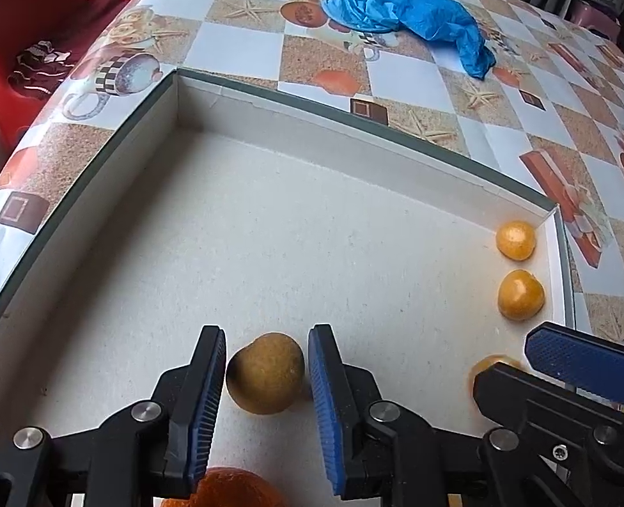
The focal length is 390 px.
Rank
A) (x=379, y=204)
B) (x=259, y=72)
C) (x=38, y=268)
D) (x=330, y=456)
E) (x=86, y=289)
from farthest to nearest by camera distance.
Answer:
(x=259, y=72) → (x=379, y=204) → (x=86, y=289) → (x=38, y=268) → (x=330, y=456)

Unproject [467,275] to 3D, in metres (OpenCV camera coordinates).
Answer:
(0.076, 0.011, 0.181)

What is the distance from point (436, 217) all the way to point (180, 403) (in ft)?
0.515

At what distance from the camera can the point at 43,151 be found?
0.167 metres

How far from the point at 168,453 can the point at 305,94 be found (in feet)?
0.710

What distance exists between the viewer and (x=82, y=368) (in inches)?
4.90

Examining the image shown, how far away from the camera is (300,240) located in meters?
0.173

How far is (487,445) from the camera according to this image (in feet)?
0.226

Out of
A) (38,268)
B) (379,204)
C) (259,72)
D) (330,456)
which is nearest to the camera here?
(330,456)

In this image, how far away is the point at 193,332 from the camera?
142mm

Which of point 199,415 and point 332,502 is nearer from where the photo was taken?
point 199,415

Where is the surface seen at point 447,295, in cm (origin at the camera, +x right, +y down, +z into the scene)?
(6.3, 2.0, 17.4)

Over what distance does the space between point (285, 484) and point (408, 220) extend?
0.432 ft

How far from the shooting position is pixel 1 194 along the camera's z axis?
0.494 feet

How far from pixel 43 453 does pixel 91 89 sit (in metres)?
0.211

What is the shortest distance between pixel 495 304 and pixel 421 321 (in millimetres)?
44

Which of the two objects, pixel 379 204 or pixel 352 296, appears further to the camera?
pixel 379 204

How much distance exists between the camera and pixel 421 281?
0.175 metres

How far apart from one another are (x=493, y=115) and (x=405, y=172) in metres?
0.134

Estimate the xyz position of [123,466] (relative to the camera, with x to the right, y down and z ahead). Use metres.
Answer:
(-0.034, 0.040, 0.059)

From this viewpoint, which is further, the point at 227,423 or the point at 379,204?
the point at 379,204

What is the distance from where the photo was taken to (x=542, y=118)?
0.281 metres

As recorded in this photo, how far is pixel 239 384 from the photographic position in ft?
0.374
